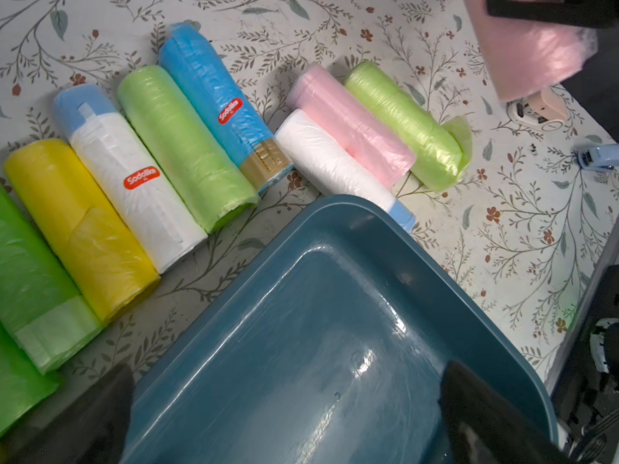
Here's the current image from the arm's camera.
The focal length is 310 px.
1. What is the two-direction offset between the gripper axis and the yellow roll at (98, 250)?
0.127 m to the left, 0.036 m down
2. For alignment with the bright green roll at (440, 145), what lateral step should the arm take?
0.152 m to the right
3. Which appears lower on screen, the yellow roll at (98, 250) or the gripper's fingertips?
the gripper's fingertips
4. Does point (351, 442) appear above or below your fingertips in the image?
below
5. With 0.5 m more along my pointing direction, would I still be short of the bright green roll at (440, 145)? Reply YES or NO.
NO
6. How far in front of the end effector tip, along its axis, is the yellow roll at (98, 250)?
0.114 m
